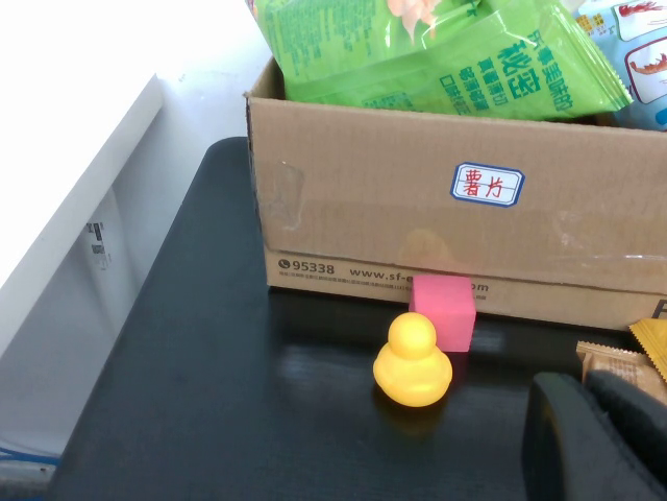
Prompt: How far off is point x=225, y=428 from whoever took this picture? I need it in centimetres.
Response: Approx. 35.9 cm

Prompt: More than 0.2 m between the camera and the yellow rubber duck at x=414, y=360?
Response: Yes

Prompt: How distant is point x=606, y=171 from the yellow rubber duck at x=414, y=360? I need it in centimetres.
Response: Approx. 14.9 cm

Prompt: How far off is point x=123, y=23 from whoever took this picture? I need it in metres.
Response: Approx. 0.567 m

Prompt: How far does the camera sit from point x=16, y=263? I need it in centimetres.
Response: Approx. 38.3 cm

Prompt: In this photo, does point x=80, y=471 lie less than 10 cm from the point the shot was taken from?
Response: No

